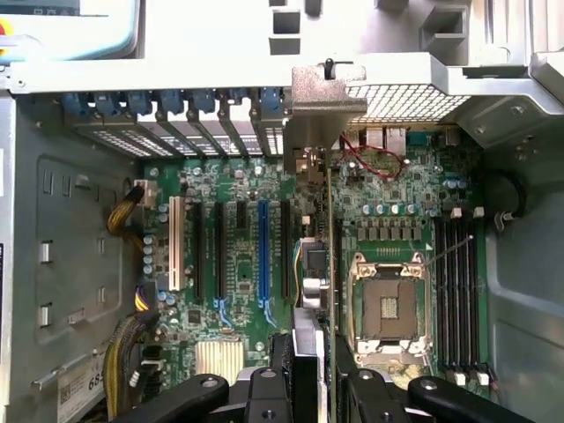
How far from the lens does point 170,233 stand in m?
0.32

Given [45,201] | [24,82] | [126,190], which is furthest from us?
[126,190]

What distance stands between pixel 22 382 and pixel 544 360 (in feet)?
1.12

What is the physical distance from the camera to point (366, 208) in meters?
0.32

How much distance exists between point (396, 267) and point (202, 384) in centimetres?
26.4

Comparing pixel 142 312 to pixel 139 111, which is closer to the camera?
pixel 139 111

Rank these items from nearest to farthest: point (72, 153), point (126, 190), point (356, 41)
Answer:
point (72, 153) < point (126, 190) < point (356, 41)

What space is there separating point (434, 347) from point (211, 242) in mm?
230

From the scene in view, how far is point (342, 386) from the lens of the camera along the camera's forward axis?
9.9cm

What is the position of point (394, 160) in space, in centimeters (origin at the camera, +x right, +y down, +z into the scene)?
(10.7, -5.2, 32.7)

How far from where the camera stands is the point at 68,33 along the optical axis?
32.2 centimetres

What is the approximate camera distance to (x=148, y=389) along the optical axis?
0.32 m

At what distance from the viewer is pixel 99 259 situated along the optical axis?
27.0 cm

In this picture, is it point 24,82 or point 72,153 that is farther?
point 72,153

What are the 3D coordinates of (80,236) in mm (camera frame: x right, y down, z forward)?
(-143, 15, 246)

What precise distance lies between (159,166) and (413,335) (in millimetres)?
287

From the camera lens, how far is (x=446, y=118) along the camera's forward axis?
28.6 centimetres

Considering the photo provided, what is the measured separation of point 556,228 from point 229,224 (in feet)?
0.84

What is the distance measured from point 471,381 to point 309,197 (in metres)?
0.22

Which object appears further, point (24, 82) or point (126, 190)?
point (126, 190)

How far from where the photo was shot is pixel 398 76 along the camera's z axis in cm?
17.9

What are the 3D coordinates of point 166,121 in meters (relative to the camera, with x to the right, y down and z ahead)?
(-0.075, -0.062, 0.226)

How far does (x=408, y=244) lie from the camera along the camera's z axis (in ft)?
1.06
